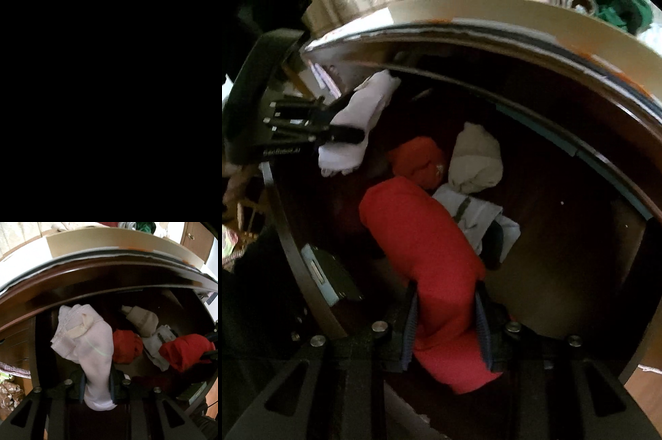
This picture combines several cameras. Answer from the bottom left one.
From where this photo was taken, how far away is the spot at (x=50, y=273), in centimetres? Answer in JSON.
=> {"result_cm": 7.1}
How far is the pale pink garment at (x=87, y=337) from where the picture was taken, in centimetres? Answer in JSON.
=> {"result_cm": 9.2}
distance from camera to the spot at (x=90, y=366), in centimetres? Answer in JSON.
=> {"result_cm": 9.0}
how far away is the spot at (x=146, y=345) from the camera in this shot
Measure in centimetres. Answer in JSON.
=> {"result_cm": 19.4}
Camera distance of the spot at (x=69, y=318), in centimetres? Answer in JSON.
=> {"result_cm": 10.0}
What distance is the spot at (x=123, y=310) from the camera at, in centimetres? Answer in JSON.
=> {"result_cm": 20.4}
